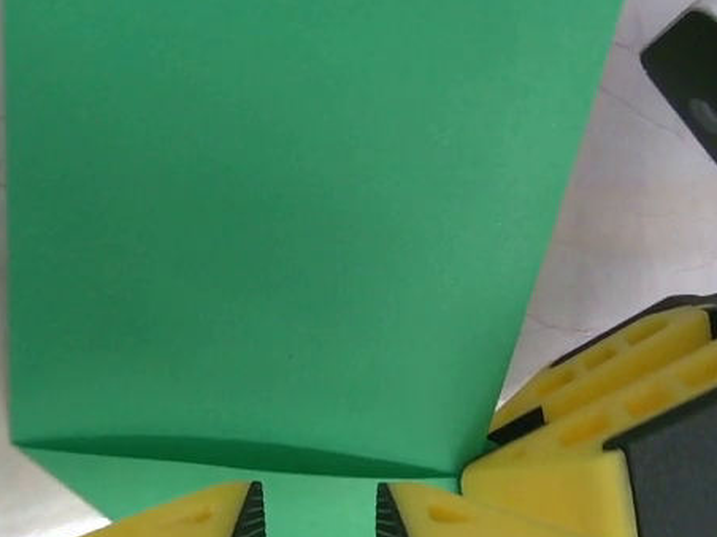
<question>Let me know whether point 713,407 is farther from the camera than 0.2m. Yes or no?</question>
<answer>no</answer>
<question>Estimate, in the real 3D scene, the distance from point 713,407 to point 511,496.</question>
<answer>~0.04m</answer>
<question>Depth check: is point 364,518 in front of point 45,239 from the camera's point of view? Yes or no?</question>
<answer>no</answer>
